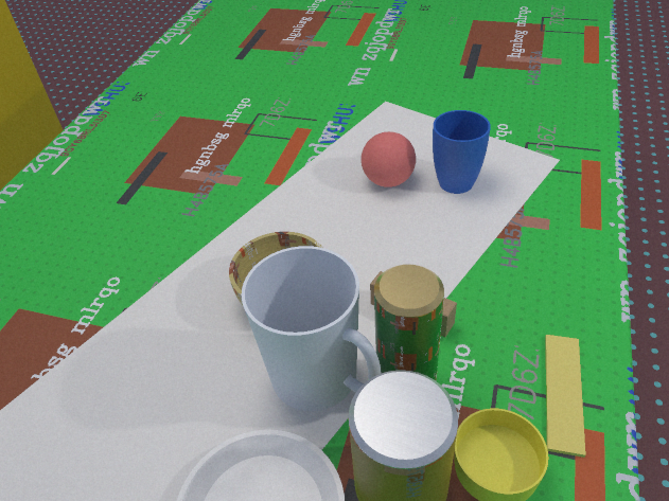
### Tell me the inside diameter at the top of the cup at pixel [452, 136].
2.3 inches.

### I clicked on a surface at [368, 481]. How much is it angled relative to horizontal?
90 deg.

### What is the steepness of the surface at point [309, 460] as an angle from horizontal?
38 deg.

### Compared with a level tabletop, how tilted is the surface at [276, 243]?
85 deg.

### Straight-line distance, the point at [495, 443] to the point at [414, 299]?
6.0 inches.

